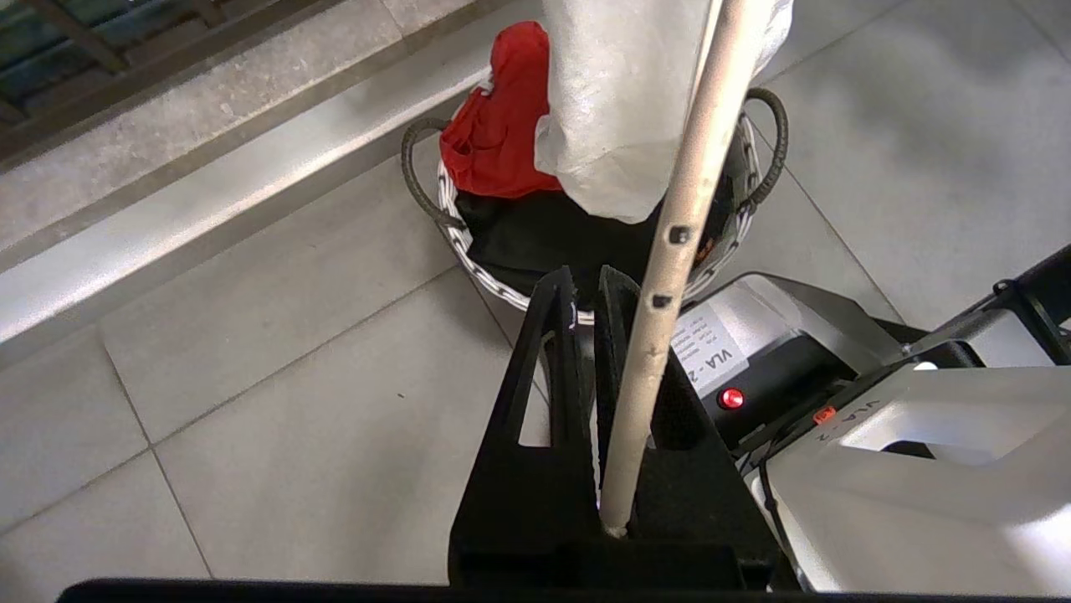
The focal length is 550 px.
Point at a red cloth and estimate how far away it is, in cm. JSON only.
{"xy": [489, 136], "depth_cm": 62.4}
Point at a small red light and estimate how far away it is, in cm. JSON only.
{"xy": [730, 399], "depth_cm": 67.9}
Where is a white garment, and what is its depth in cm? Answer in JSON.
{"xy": [626, 43], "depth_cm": 35.4}
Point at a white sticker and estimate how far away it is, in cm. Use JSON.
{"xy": [712, 357], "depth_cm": 68.3}
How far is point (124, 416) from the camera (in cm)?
90.7
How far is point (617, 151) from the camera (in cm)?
44.6
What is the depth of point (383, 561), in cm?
87.6
